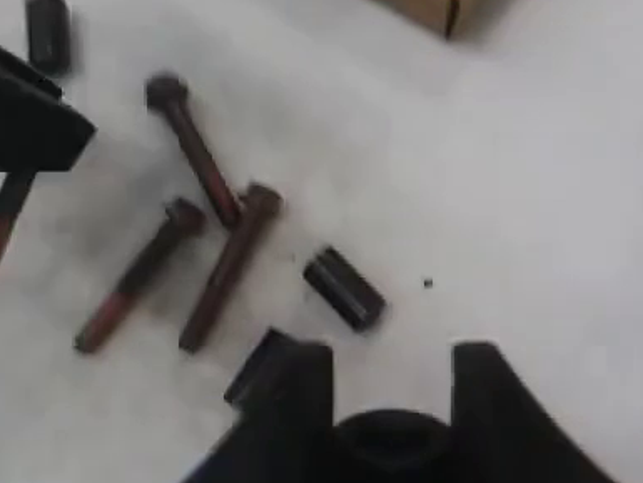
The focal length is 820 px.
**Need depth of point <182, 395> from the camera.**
approx. 0.354 meters

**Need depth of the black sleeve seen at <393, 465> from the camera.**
approx. 0.104 meters

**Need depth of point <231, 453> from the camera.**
approx. 0.089 meters

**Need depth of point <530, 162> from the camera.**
approx. 0.361 meters

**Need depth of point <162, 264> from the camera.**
approx. 0.363 meters

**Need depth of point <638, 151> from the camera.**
approx. 0.357 meters

